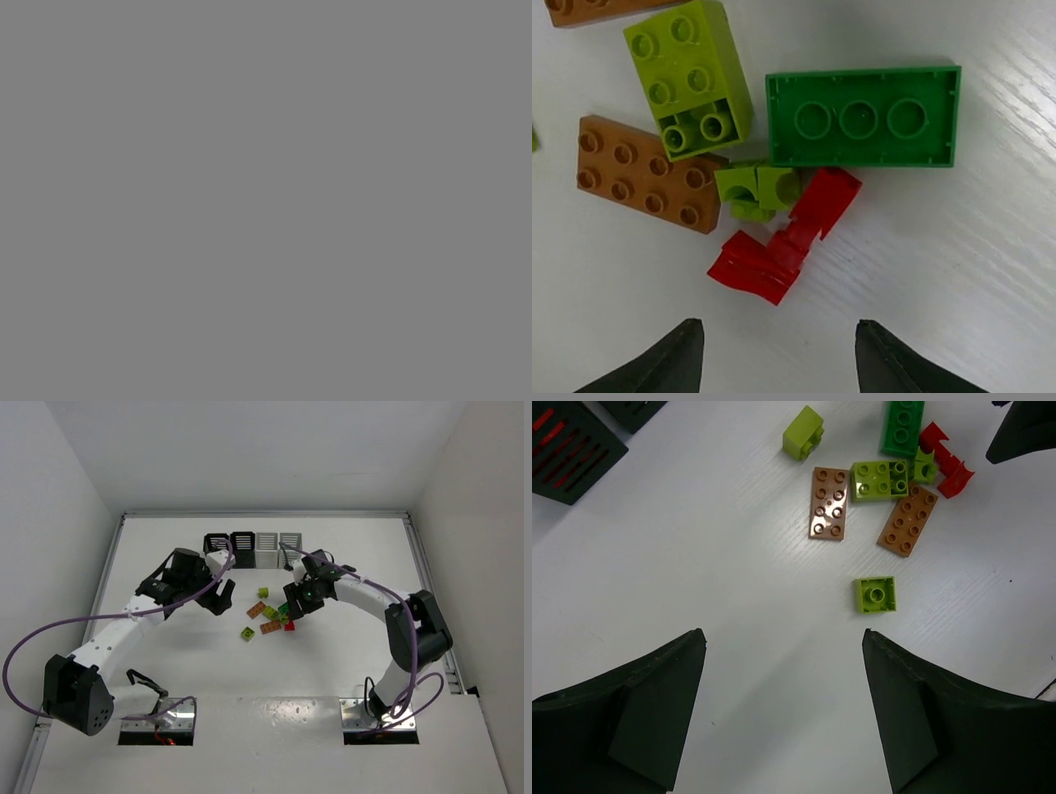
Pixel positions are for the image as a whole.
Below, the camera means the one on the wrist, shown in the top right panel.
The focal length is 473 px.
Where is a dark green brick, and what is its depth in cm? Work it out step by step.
Location: (862, 115)
Opposite edges: (769, 116), (957, 116)
Span in the image = 957 - 769 = 188 px
True span ≈ 6.3 cm
Depth = focal length * true span / span in the image = 473 * 6.3 / 188 = 15.9 cm
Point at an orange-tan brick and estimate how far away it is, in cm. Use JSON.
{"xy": [647, 174], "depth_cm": 19.1}
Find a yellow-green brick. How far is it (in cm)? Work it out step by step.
Location: (689, 76)
Opposite edges: (644, 92), (739, 64)
Span in the image = sqrt((739 - 644)^2 + (92 - 64)^2) = 99 px
True span ≈ 3.4 cm
Depth = focal length * true span / span in the image = 473 * 3.4 / 99 = 16.2 cm
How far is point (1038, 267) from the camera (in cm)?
17.2
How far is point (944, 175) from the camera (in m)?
0.168
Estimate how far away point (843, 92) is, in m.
0.157
